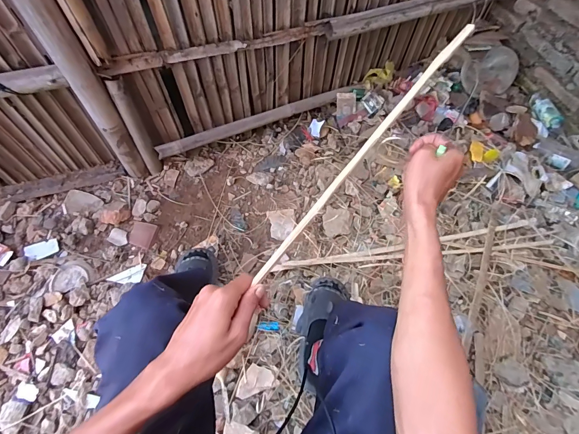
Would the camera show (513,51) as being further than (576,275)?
Yes

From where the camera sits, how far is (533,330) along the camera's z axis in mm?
1043

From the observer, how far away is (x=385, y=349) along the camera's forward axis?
0.446 m

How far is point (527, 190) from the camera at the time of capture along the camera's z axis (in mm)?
1225

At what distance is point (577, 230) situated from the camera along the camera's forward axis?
1.157m

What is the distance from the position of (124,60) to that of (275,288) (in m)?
0.793

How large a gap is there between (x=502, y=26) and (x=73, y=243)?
73.32 inches

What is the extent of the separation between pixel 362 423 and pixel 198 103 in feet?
3.276

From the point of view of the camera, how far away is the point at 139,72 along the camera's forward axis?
92.9cm

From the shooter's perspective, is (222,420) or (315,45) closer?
(222,420)

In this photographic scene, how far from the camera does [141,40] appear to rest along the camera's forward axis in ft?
2.811

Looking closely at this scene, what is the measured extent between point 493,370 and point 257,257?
2.406 feet

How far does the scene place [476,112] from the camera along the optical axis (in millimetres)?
1324

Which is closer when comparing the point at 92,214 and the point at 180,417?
the point at 180,417

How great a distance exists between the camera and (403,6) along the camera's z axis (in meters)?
1.118

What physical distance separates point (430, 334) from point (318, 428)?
9.88 inches

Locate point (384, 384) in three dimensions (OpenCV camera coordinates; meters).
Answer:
(0.113, 0.202, 0.432)

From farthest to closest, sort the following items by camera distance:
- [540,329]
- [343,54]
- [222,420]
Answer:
[343,54], [540,329], [222,420]

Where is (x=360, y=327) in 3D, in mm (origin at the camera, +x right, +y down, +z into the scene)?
(98, 155, 497)

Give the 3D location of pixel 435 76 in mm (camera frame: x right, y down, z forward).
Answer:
(597, -583, 1389)

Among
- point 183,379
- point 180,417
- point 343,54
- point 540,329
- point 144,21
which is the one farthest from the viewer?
point 343,54

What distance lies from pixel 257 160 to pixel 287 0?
550mm

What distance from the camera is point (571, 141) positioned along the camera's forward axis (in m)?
1.299
